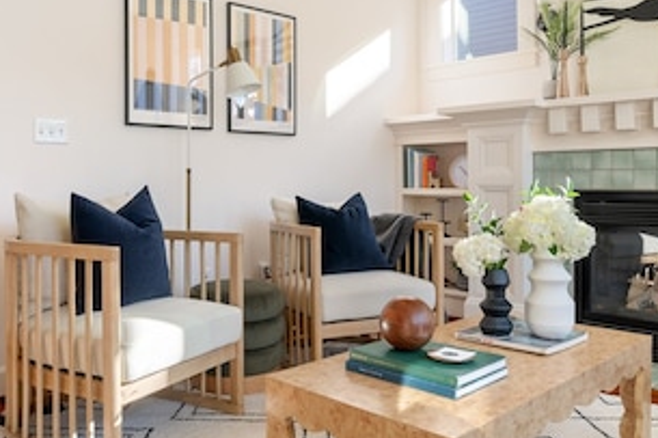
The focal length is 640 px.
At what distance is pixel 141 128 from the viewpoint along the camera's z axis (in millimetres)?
3033

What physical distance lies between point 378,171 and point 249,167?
1.17m

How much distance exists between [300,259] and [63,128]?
1.24 m

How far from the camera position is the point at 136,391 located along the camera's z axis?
1981mm

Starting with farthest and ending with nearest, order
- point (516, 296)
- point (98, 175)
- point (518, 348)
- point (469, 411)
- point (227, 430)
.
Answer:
point (516, 296) > point (98, 175) > point (227, 430) > point (518, 348) > point (469, 411)

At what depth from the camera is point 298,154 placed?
385 cm

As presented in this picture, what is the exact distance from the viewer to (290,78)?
3767 millimetres

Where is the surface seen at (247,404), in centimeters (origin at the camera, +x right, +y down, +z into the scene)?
(-34, 73, 255)

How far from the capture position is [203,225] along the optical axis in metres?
3.34

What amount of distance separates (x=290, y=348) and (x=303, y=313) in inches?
8.7

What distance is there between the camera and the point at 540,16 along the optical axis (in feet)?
12.8

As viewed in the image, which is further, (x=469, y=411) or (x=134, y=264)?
(x=134, y=264)

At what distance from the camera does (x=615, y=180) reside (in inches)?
142

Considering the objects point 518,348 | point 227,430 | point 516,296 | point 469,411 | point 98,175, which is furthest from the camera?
point 516,296

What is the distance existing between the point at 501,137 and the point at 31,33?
2.67 meters

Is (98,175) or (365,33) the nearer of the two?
(98,175)

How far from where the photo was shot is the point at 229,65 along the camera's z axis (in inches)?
118

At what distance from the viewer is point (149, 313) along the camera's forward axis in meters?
2.18

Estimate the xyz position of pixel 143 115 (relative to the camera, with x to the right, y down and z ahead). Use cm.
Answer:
(-91, -51, 302)

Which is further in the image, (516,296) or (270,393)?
(516,296)

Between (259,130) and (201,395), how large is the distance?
5.26 feet

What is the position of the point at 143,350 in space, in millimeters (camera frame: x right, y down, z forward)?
(-590, 411, 1991)

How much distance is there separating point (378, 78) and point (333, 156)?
27.6 inches
